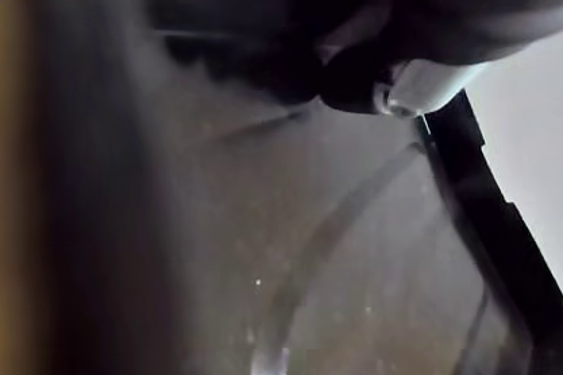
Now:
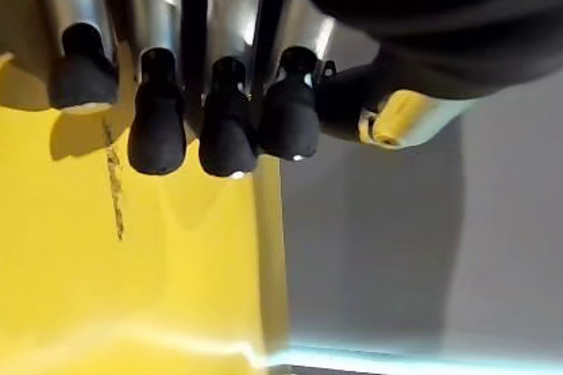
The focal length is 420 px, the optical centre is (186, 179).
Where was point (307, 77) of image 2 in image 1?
moved
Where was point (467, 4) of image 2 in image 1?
on the gripper
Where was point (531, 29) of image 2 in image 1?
on the gripper
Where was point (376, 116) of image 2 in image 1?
on the gripper
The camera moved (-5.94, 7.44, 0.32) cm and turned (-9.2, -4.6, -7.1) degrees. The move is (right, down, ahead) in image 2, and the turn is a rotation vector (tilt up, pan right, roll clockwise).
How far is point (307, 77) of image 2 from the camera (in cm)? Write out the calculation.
Match in image 1: it moved, so can't triangulate
Depth: about 10.4 cm
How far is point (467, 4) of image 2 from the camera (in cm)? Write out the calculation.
Match in image 1: it moves with the camera, so can't triangulate
Depth: about 5.2 cm
